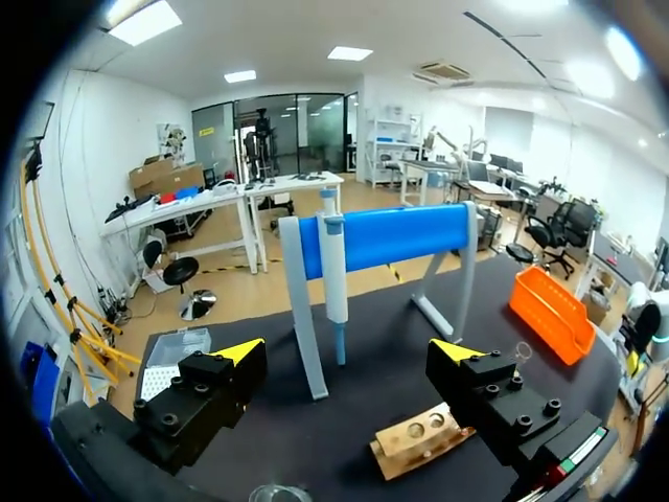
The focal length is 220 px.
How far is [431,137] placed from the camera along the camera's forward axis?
232.9 centimetres

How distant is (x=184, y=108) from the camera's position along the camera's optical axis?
310.8 cm

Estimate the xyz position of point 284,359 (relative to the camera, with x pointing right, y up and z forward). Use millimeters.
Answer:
(-114, -182, 377)

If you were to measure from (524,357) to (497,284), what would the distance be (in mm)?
263

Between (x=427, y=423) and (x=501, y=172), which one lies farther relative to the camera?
(x=501, y=172)

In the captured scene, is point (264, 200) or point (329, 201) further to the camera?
point (264, 200)

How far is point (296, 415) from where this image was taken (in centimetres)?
28.5

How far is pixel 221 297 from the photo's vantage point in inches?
64.03

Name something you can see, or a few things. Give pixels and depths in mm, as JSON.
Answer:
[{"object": "rack", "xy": [423, 440], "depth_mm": 185}, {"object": "tip box", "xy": [172, 348], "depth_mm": 337}, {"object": "pipette", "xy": [335, 276], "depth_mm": 231}]

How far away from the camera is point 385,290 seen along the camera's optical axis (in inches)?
21.63

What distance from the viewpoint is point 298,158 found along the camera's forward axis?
5.216 metres

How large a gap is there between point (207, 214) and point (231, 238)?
1289mm

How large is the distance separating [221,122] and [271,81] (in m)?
1.606

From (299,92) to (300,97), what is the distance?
0.546 ft

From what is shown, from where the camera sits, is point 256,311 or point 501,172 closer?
point 256,311

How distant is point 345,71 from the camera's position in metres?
3.353

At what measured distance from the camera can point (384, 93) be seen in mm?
3656

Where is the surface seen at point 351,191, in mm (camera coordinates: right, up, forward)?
(113, 1324, 4053)
